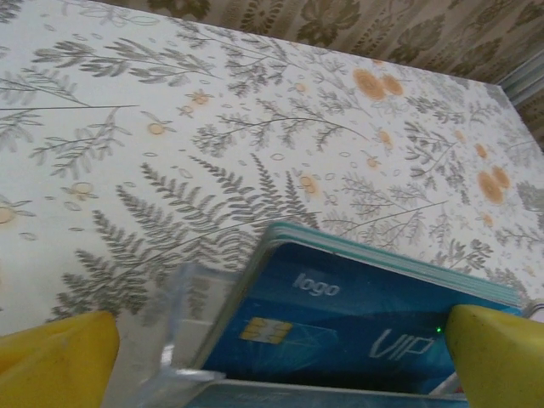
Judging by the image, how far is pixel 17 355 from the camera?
0.071m

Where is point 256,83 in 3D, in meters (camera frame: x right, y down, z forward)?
(-0.015, -0.095, 0.260)

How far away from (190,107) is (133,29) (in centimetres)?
6.9

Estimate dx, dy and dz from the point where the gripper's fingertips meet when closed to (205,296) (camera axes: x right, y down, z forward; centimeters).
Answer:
(-3.8, 1.3, 7.7)

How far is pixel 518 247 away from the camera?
0.343m

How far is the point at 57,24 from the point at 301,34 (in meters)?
0.210

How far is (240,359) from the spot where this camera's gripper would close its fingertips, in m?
0.015

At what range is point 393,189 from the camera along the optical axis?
28.4 centimetres

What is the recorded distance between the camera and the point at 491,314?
0.270 feet

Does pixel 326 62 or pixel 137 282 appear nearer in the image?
pixel 137 282

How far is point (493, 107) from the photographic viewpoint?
1.579 feet

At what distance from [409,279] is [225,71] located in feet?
0.715

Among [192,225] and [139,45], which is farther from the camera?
[139,45]

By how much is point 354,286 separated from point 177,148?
155 mm

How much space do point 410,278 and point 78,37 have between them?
0.230 metres

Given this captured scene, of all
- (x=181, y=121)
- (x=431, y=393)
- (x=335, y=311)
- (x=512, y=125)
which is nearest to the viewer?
(x=335, y=311)

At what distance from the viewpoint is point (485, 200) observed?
35.4cm

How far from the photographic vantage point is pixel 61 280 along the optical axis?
0.475 feet

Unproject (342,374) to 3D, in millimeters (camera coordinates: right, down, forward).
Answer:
(19, 49, 94)

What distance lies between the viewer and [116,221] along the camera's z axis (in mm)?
166

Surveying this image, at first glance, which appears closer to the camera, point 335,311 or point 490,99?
point 335,311

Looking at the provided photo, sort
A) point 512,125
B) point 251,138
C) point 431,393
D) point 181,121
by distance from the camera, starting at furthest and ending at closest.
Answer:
point 512,125 > point 251,138 > point 181,121 > point 431,393

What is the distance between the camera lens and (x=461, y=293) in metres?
0.087

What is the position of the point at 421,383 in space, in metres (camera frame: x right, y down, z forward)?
(0.046, 0.057, 0.104)

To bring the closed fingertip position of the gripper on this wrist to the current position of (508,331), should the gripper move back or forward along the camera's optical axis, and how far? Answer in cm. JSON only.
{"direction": "back", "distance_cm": 2.1}

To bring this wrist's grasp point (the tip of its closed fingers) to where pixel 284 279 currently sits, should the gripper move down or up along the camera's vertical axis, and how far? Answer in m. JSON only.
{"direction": "up", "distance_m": 0.018}

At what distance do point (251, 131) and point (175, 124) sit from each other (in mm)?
53
